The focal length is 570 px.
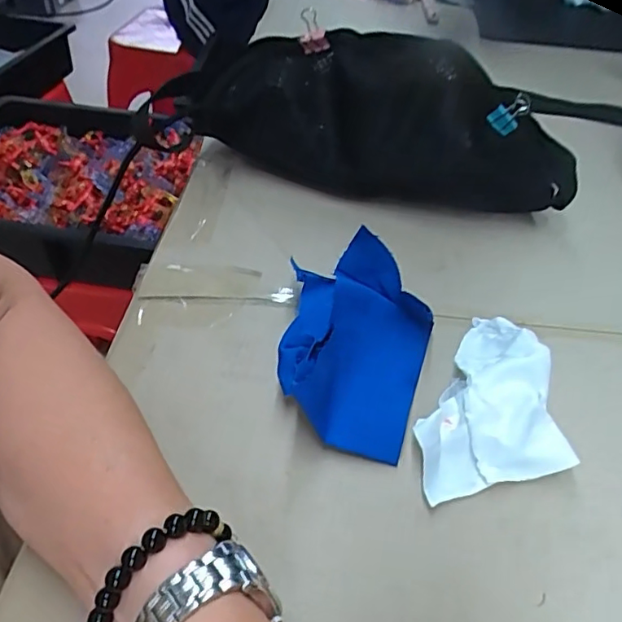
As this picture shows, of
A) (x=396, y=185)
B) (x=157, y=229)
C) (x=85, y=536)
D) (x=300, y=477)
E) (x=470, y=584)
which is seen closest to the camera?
(x=85, y=536)

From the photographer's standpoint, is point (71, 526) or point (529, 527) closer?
point (71, 526)

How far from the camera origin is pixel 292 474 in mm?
270

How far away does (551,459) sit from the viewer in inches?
10.52

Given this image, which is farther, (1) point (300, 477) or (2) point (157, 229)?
(2) point (157, 229)

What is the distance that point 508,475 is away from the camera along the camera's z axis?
268 millimetres

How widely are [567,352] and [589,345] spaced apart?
0.71 inches

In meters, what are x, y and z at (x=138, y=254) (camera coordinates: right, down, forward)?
(-0.190, -0.062, 0.629)

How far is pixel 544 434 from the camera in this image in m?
0.272

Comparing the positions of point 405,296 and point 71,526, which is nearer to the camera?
point 71,526

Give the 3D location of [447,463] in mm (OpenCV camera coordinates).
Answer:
(64, 72, 269)

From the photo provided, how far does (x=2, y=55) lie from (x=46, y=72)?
78 millimetres

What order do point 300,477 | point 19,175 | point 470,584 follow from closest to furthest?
point 470,584 → point 300,477 → point 19,175

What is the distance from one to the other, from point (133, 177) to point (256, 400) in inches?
20.93

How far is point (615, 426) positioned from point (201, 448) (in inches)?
8.41

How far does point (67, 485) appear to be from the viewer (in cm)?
21.9

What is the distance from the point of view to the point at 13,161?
759 millimetres

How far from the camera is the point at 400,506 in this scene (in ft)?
0.853

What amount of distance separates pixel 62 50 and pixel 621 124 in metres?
0.979

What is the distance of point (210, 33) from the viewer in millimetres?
1047

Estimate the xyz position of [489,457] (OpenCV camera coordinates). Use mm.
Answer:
(84, 69, 269)

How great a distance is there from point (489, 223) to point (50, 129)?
67.3cm

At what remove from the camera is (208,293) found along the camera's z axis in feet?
1.171
